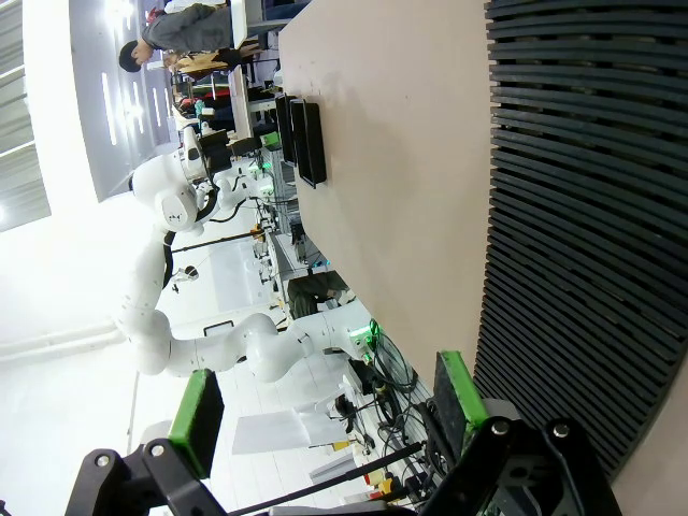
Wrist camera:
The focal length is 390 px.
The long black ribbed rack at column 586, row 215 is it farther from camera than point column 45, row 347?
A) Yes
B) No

B) No

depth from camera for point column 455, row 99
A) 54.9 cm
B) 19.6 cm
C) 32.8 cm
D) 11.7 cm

C) 32.8 cm

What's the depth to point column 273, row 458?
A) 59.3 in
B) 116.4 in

B) 116.4 in

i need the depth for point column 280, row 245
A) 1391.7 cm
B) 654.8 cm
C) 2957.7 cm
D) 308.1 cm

D) 308.1 cm

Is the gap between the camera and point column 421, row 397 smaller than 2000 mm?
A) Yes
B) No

A) Yes

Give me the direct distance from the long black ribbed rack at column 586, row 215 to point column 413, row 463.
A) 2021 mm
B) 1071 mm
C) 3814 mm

B) 1071 mm

